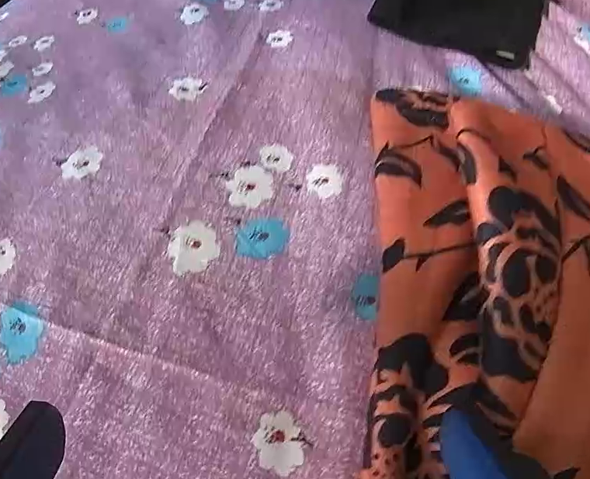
[request] What's the camera depth reading for the spot at pixel column 348, row 387?
1) 0.161 metres
2) 0.099 metres
[reply] 1)
[request] How far from the spot at pixel column 72, row 377 is the spot at pixel column 424, row 119?
1) 0.294 metres
2) 0.471 metres
3) 0.184 metres
[reply] 3)
[request] depth from camera for the spot at pixel column 567, row 113
1) 0.575 metres
2) 0.284 metres
[reply] 2)
[request] Estimate the distance from the camera to the spot at pixel column 424, row 119.
1) 0.445 metres
2) 0.208 metres
[reply] 2)
[request] Distance of the spot at pixel column 436, row 390 from the lens?
1) 0.135 metres
2) 0.066 metres
3) 0.275 metres
[reply] 1)
[request] What distance is there between the spot at pixel column 289, row 260 and the spot at pixel column 436, row 390?
1) 0.186 metres
2) 0.085 metres
3) 0.403 metres
[reply] 2)
